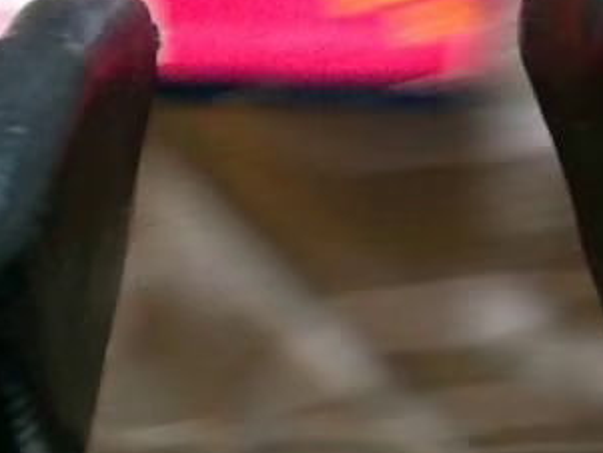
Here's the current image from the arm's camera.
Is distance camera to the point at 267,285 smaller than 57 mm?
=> no
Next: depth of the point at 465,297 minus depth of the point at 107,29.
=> 46 mm
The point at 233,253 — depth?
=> 131 mm
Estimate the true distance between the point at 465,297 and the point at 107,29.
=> 71 mm
